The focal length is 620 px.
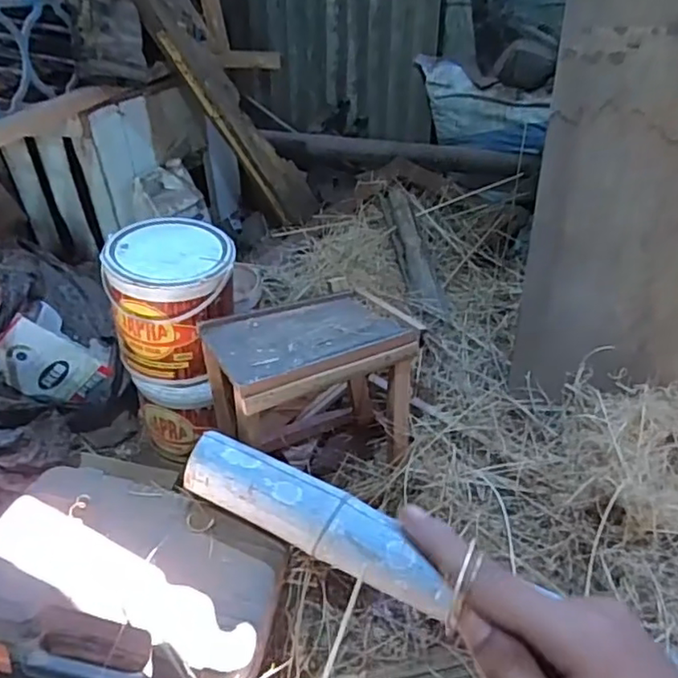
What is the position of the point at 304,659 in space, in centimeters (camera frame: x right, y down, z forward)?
(-4.2, 38.6, 74.5)

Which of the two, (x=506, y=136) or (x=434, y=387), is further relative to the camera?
(x=506, y=136)

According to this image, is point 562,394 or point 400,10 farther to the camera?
point 400,10

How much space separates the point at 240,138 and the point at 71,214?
0.406 m

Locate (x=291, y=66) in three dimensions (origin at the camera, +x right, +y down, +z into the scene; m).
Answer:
(-0.158, -0.903, 2.054)

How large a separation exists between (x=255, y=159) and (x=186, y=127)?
7.37 inches

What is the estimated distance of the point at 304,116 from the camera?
2.112 m

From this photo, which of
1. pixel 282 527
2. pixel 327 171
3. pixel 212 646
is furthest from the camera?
pixel 327 171

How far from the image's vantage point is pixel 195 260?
875 mm

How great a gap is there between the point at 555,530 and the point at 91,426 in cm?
74.3

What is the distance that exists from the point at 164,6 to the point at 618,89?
0.911 meters

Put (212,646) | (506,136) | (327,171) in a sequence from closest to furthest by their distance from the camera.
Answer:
(212,646), (506,136), (327,171)

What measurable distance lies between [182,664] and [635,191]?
0.823 meters

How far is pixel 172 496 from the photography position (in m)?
0.791

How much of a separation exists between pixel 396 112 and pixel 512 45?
1.432 feet

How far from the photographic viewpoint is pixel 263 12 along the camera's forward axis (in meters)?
2.007

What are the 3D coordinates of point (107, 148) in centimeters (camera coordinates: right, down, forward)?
(-46.4, -38.2, 124.3)

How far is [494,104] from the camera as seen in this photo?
1675 mm

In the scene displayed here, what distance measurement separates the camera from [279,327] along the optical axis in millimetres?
873

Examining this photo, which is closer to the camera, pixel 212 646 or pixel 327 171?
pixel 212 646

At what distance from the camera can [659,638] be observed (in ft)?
1.974

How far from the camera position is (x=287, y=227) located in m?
1.426

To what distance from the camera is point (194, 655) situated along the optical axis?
0.638 m
